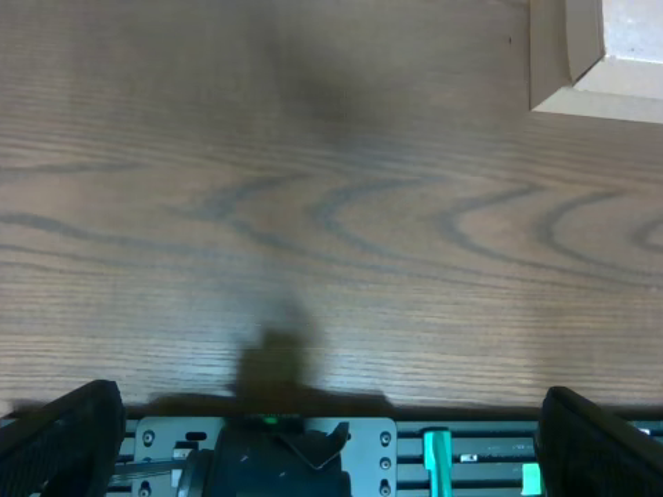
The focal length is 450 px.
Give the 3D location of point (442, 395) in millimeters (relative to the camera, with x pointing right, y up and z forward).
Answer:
(96, -127, 388)

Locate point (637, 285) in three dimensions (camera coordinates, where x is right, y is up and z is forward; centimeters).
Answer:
(28.5, -3.4, 41.7)

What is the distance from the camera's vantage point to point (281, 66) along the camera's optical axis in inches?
16.00

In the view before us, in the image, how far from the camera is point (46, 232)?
368 millimetres

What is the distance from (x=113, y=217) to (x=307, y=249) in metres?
0.17

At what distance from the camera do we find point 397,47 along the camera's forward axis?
1.377 feet

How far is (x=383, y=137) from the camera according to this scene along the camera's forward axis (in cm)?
40.8

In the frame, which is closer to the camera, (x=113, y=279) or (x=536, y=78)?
(x=113, y=279)

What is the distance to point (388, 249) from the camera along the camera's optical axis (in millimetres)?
397

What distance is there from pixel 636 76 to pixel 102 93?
1.437ft

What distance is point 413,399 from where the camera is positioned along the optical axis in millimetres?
385

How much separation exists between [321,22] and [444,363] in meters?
0.33

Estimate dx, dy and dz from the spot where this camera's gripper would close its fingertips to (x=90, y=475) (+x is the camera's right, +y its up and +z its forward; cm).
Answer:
(-4.4, -0.9, -1.1)

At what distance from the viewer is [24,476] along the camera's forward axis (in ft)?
0.22

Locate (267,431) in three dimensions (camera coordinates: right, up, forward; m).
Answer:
(-0.050, -0.142, 0.347)

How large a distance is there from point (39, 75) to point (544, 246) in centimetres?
47.4

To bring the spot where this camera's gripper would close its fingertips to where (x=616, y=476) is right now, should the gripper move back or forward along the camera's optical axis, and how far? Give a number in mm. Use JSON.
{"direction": "back", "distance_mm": 24}

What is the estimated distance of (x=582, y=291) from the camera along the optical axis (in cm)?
41.1

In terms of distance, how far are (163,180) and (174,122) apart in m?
0.05

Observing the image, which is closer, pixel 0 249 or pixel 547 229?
pixel 0 249

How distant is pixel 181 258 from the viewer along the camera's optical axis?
377 mm

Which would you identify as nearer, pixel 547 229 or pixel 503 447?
pixel 503 447

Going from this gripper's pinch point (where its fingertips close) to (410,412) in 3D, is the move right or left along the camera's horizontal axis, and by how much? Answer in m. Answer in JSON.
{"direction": "right", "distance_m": 0.070}

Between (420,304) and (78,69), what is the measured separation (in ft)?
1.19

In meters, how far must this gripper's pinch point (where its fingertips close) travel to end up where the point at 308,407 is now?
0.30
